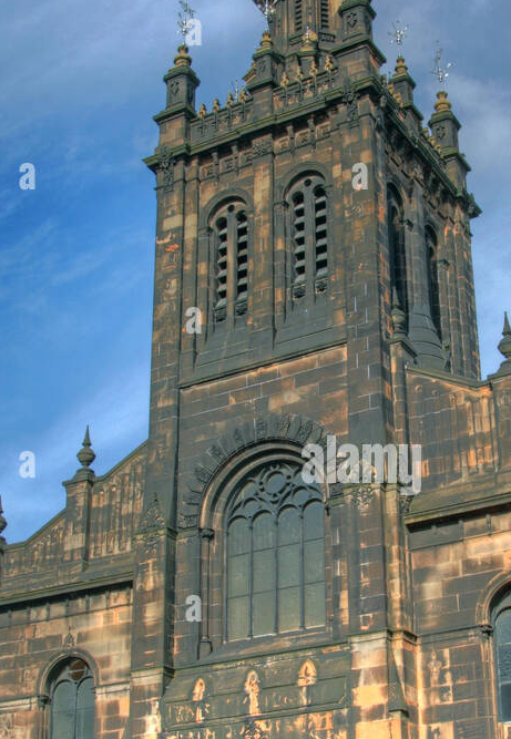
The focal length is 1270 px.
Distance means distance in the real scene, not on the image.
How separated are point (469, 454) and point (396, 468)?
5.03 feet

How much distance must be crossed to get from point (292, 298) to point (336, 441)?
4.30 meters

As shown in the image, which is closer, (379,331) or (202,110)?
(379,331)

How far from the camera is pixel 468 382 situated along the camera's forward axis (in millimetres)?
26279

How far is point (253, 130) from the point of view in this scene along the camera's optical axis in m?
31.7

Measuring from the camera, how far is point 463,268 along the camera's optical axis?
3404cm

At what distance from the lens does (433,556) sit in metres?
25.0

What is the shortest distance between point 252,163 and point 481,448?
400 inches

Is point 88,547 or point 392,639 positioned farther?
point 88,547

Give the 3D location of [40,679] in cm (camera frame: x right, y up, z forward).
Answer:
(-494, -711, 2912)

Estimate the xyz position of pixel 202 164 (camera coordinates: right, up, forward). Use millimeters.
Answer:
(-1289, 5054, 32738)

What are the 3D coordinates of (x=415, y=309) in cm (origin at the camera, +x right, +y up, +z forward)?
(384, 144, 3085)

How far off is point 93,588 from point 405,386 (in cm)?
850

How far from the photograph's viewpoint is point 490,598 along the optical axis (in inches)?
942

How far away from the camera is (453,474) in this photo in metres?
25.7

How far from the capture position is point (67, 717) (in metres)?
28.8

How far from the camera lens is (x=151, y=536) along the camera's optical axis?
2827 cm

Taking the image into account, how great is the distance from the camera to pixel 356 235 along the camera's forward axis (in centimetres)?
2868

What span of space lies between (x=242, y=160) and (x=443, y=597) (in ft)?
41.8

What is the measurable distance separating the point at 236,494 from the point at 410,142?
10077 millimetres

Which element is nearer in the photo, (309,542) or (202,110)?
(309,542)
